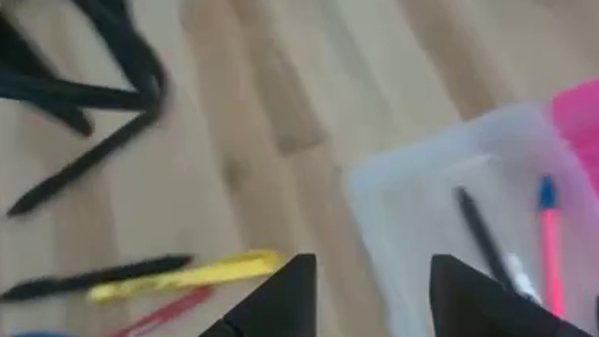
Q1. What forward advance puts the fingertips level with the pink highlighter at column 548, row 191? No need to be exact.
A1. 21 centimetres

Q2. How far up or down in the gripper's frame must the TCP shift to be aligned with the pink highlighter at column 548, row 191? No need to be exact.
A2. 6 centimetres down

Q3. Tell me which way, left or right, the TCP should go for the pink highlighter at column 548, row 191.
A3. Right

